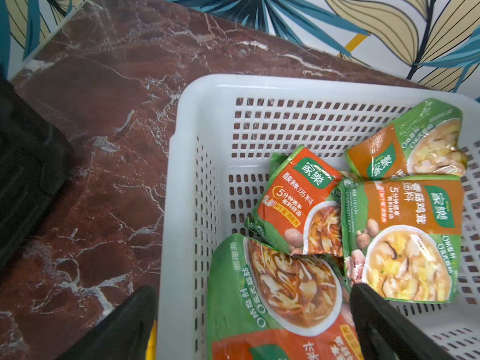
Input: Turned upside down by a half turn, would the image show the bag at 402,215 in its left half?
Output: yes
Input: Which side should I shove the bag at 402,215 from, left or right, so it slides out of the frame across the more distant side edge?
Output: right
